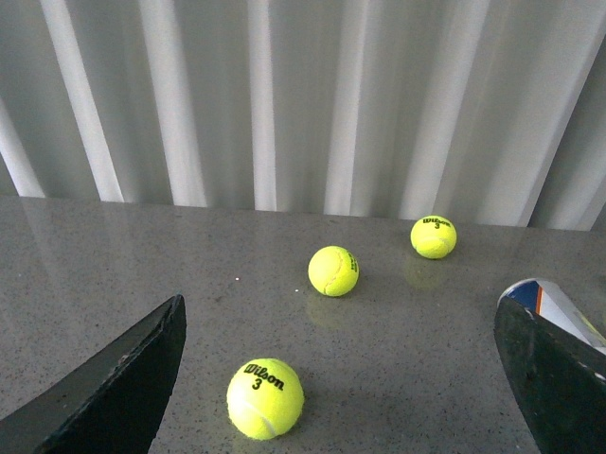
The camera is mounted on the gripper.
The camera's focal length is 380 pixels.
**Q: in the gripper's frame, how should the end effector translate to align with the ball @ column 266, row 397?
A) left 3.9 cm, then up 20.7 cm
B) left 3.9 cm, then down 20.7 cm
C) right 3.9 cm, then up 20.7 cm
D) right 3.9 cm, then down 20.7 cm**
B

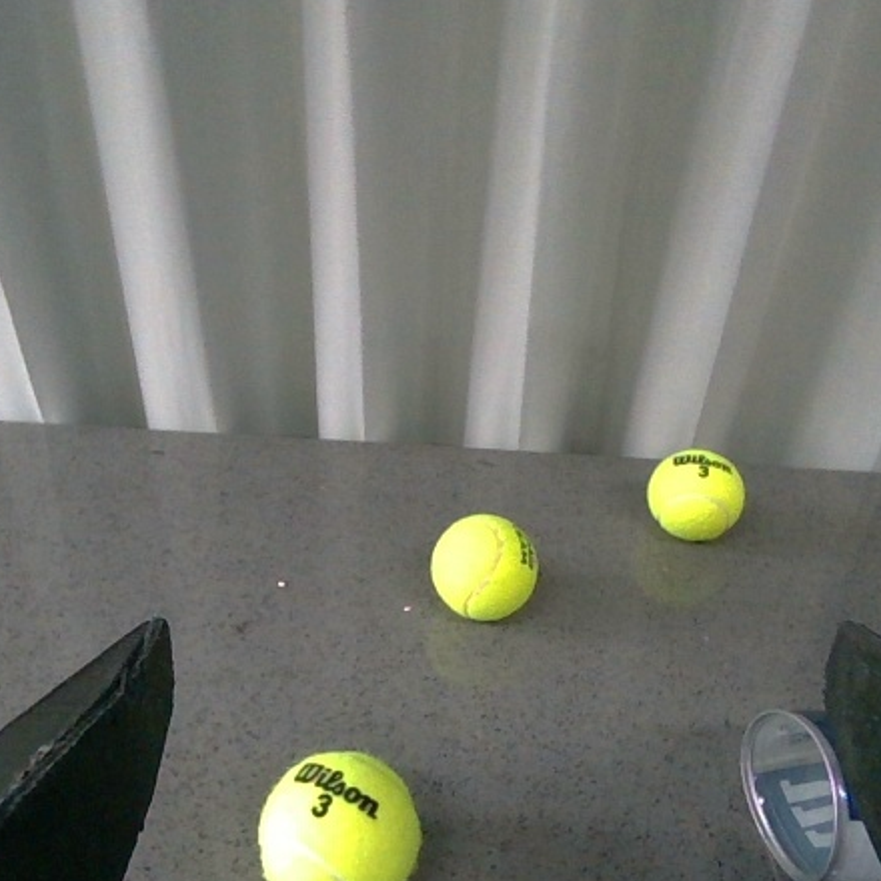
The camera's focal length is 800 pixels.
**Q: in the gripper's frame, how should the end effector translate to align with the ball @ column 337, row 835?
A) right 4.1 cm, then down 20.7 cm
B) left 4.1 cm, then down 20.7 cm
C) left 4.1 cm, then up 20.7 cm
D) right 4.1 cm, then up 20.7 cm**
B

